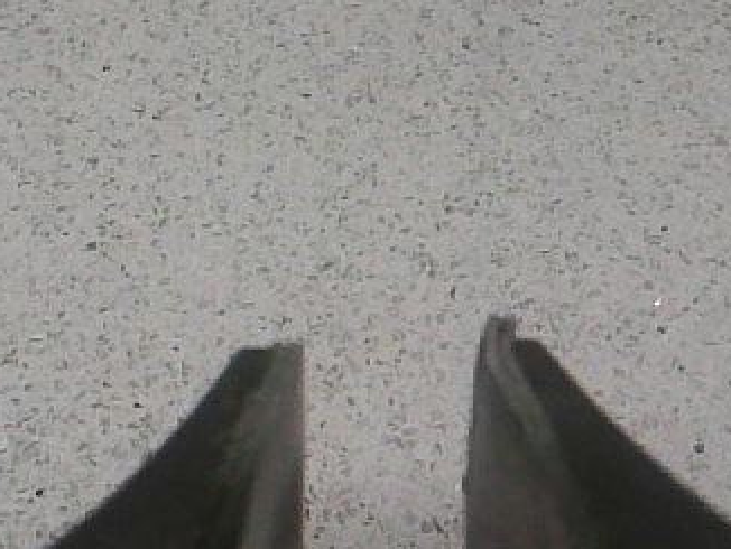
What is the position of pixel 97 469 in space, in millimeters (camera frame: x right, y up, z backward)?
(-67, -48, -285)

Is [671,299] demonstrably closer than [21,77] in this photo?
Yes

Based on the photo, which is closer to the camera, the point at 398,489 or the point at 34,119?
the point at 398,489

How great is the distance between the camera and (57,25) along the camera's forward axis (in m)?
0.356

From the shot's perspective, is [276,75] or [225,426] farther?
[276,75]

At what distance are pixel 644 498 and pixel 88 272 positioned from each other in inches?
9.73

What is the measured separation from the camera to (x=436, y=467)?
0.284 metres

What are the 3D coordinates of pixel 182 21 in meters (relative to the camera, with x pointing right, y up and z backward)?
(-0.060, 0.083, -0.356)

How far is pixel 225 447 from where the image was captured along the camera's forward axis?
9.6 centimetres

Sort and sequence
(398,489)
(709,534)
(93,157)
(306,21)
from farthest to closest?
(306,21)
(93,157)
(398,489)
(709,534)

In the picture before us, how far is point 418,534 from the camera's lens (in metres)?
0.277

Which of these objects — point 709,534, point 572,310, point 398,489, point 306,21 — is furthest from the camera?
point 306,21

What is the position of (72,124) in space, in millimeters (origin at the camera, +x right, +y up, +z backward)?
(-90, 46, -336)

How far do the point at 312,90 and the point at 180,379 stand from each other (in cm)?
10.1

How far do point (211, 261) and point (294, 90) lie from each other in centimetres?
6.4

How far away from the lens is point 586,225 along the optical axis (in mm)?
317

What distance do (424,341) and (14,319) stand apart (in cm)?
11.2

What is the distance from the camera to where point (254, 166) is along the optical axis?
32.8cm

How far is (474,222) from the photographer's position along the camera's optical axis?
0.318 m

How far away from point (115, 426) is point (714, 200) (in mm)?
179

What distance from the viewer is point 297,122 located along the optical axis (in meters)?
0.336

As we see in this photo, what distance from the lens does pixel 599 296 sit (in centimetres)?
30.6
